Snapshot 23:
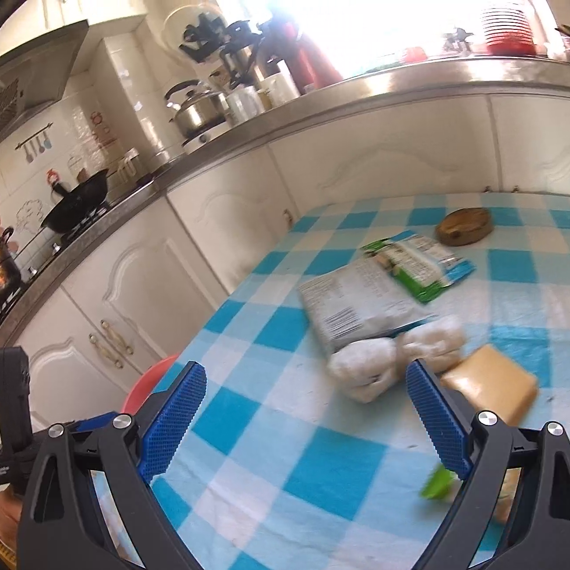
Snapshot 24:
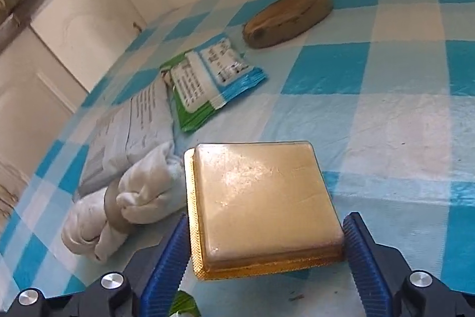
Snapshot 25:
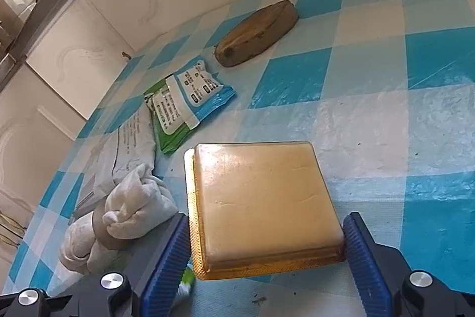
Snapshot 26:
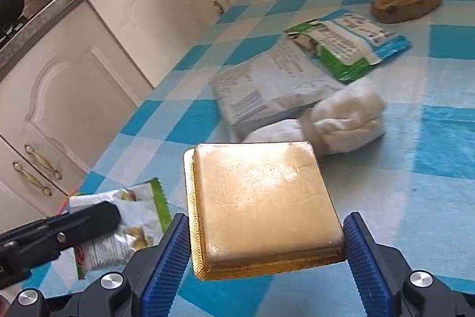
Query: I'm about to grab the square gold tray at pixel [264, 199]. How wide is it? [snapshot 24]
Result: 2.2 in
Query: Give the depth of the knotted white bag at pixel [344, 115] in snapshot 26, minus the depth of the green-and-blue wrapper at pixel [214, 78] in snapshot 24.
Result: -2.3 in
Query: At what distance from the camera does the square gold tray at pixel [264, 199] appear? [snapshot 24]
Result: 4.7 in
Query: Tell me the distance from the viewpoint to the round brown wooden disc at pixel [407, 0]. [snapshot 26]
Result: 10.4 in
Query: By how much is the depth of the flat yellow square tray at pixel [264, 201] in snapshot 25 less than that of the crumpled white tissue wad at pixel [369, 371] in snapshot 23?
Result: 1.7 in
